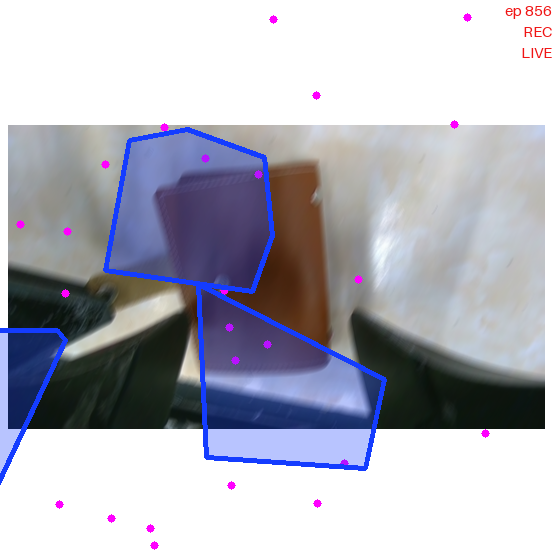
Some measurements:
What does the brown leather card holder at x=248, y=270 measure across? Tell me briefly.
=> Maybe 76 mm.
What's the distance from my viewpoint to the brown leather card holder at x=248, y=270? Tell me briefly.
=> 134 mm, roughly.
